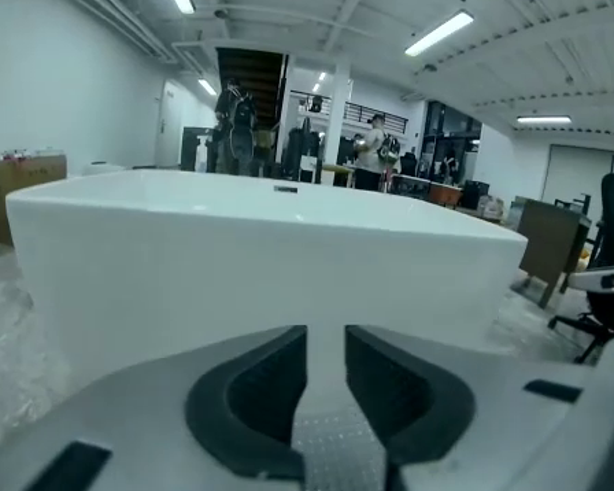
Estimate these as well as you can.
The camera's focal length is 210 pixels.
> How far away from the viewer does point column 358, row 61 sit (m)? Reply in plain English.
The z-distance from the camera to point column 358, row 61 is 2.73m.
> How far away from the viewer does point column 255, row 77 sit (m)? Reply in plain English.
The z-distance from the camera to point column 255, row 77 is 3.29m.
> How far away from the viewer does point column 505, row 189 sit (m)? Reply in plain English.
The z-distance from the camera to point column 505, row 189 is 4.09m.
> How far away from the viewer does point column 380, row 206 sit (m)? Reply in plain English.
The z-distance from the camera to point column 380, row 206 is 0.92m.
> How far away from the viewer does point column 363, row 32 sit (m)? Reply in plain English.
The z-distance from the camera to point column 363, row 32 is 1.89m.
